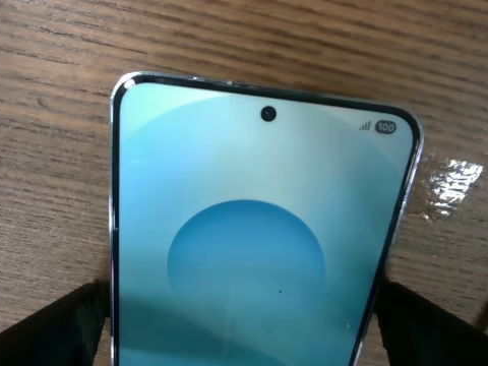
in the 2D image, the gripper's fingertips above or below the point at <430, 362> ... above
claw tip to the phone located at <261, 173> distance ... 41 millimetres
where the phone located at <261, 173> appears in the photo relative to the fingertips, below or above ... above
